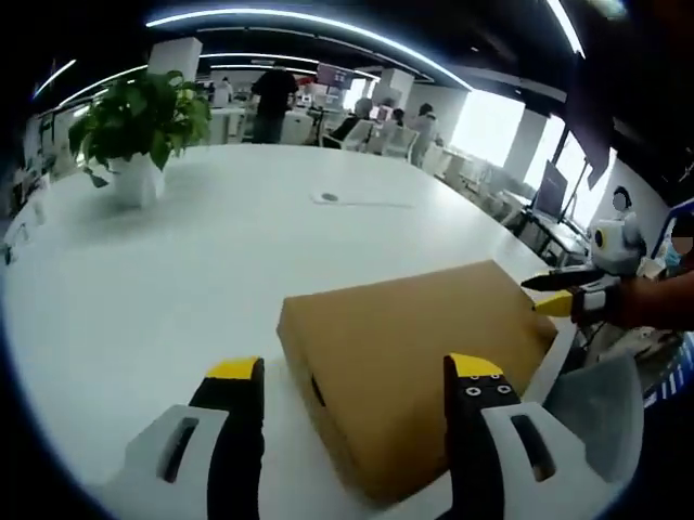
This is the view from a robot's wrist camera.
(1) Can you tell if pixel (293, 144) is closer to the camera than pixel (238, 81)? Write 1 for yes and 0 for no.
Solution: 1
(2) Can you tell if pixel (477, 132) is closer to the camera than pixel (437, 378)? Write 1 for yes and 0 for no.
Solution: 0
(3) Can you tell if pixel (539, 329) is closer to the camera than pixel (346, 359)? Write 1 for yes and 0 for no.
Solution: 0
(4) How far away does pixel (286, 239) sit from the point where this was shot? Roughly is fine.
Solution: Roughly 37 centimeters
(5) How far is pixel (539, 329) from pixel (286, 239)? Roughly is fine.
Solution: Roughly 40 centimeters
